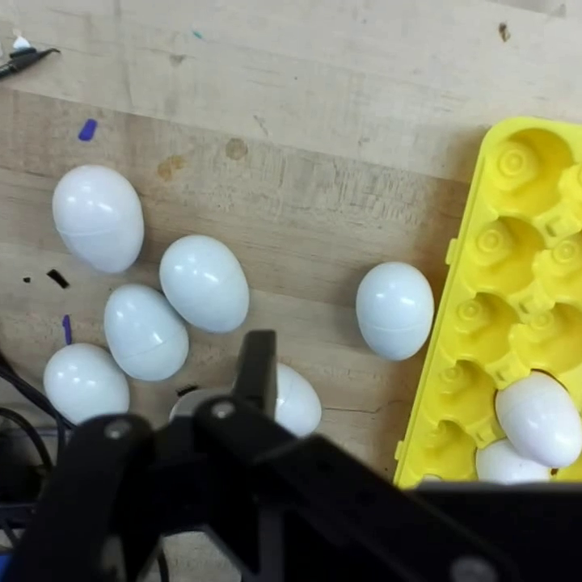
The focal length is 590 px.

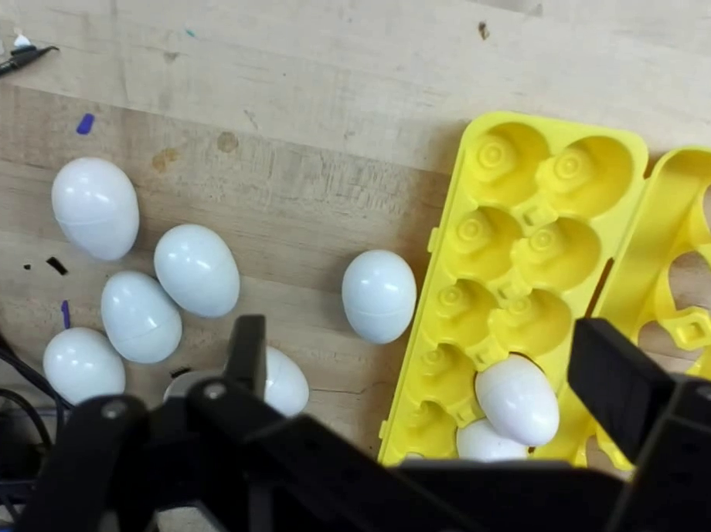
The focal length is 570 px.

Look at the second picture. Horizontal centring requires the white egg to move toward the right.
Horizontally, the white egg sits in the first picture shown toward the left.
